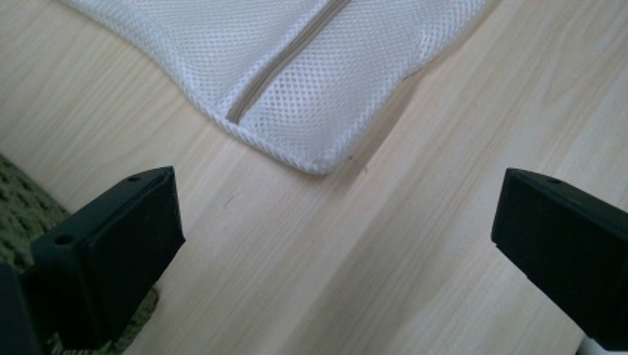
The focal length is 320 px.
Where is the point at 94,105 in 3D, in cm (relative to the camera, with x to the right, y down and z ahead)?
(-15.1, -4.9, 21.8)

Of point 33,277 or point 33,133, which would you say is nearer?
point 33,277

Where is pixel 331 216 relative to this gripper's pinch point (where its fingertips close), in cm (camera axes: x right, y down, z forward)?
(-0.1, 1.9, 6.5)

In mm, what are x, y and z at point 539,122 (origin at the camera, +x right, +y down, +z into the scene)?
(127, -31, 179)

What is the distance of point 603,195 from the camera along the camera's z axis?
0.536 ft

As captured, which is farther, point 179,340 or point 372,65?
point 372,65

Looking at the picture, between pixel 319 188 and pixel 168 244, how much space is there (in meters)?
0.109

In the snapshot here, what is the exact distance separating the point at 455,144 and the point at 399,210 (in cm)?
5.1

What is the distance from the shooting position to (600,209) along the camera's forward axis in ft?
0.220

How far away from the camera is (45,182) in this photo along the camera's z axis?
0.669 ft

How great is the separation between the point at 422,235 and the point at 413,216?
0.036 ft

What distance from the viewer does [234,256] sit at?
175 mm

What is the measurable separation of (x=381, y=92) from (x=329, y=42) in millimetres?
51

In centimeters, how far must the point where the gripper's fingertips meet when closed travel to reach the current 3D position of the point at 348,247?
6.9

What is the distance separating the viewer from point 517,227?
0.083 meters

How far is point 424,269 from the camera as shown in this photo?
0.163 meters

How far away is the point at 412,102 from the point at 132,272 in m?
0.170

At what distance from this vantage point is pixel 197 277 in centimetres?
17.4

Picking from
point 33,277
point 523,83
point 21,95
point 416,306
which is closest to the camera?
point 33,277

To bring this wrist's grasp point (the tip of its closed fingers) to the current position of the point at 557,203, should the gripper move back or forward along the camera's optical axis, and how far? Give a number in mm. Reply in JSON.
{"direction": "back", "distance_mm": 40}

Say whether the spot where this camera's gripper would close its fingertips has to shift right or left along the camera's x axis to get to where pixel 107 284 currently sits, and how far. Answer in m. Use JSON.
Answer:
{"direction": "left", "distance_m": 0.049}

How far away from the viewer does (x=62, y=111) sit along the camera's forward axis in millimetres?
220

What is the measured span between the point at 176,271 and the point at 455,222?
0.152 meters

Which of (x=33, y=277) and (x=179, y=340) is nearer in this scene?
(x=33, y=277)

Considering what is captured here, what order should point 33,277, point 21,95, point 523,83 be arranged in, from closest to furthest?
point 33,277 → point 523,83 → point 21,95

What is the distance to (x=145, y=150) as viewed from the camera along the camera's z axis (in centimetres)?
20.3

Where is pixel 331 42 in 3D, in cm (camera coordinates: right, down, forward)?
(1.1, -8.8, 20.8)
